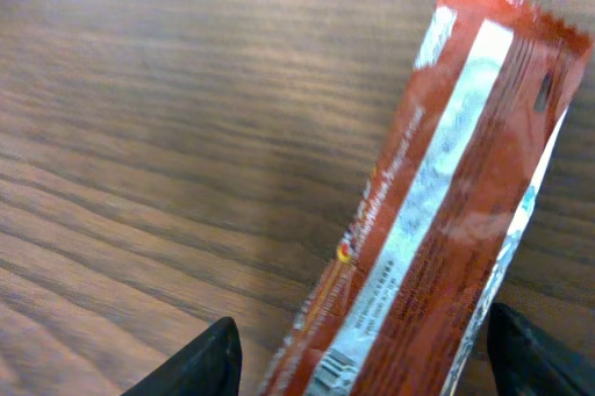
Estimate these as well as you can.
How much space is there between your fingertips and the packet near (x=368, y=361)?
0.015m
